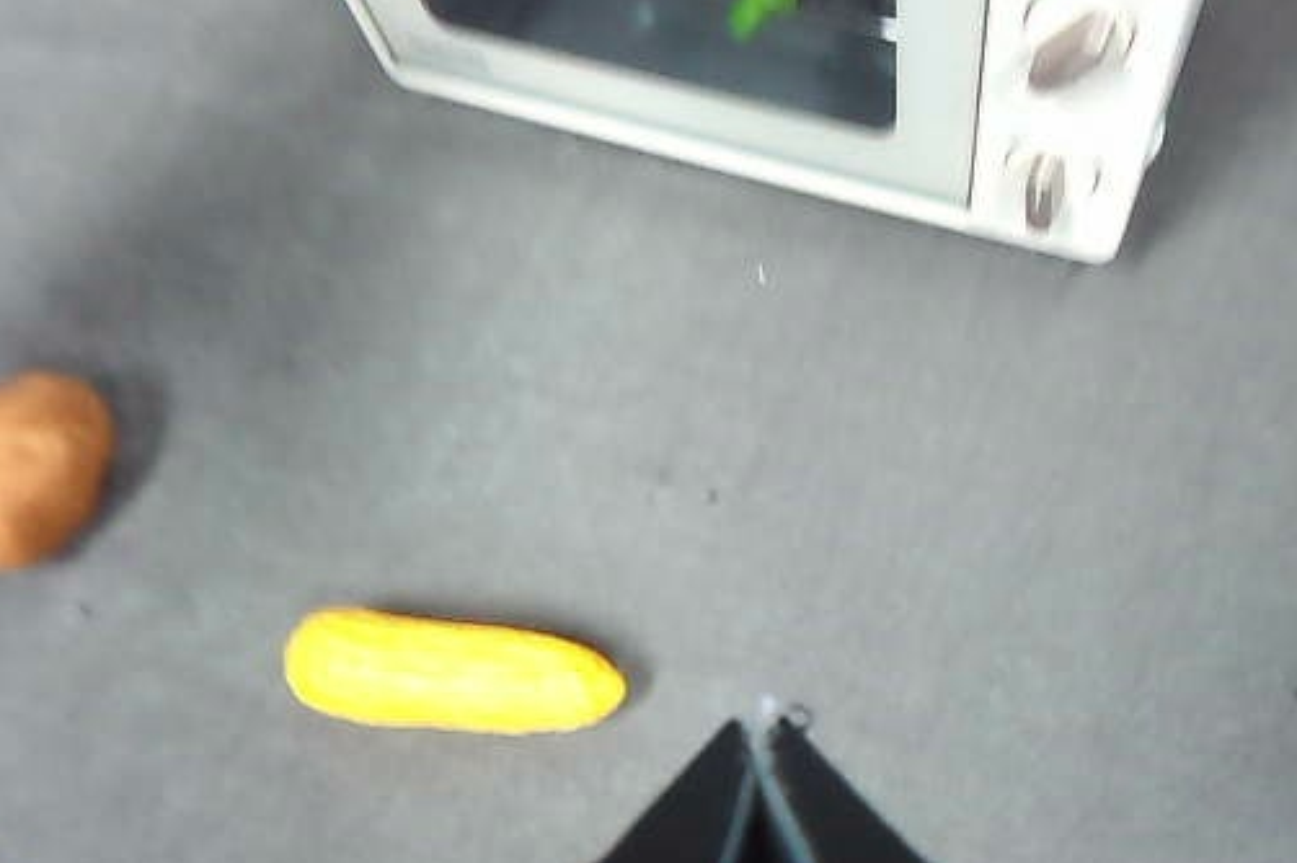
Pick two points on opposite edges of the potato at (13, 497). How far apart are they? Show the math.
Actual size ≈ 8.4 cm
Edges: (10, 568), (21, 374)
Size in pixels = √((21 − 10)² + (568 − 374)²) = 194 px
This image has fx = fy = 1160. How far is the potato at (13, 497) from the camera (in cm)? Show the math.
Depth = focal length × actual size / size in pixels = 1160 × 8.4 / 194 = 50.2 cm
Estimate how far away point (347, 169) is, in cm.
59.0
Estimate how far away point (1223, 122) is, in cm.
55.1
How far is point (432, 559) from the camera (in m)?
0.507
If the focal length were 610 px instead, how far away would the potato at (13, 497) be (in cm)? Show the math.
Depth = focal length × actual size / size in pixels = 610 × 8.4 / 194 = 26.4 cm
